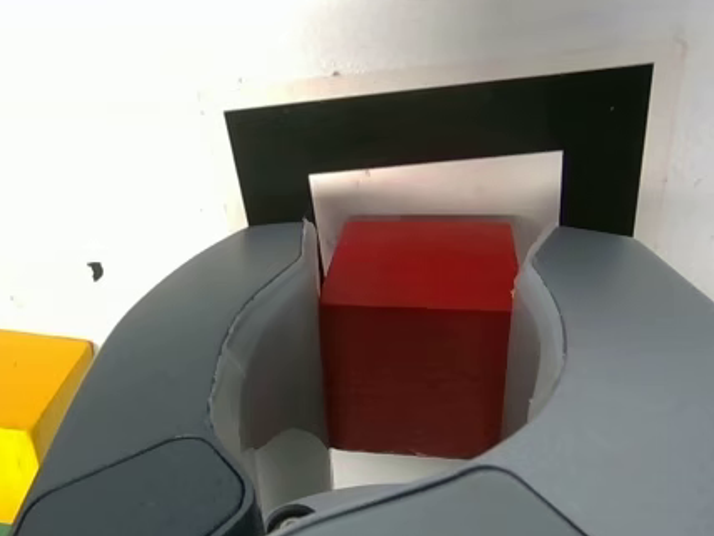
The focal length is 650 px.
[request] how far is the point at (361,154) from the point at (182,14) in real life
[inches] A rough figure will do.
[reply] That's roughly 2in.
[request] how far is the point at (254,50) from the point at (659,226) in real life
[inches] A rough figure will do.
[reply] That's roughly 4in.
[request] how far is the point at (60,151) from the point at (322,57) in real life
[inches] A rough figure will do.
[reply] That's roughly 3in.
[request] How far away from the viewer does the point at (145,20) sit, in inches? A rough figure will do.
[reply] 6in or so.
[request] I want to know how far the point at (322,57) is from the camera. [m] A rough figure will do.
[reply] 0.15m or so.
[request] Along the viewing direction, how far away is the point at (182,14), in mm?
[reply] I'd estimate 147mm.
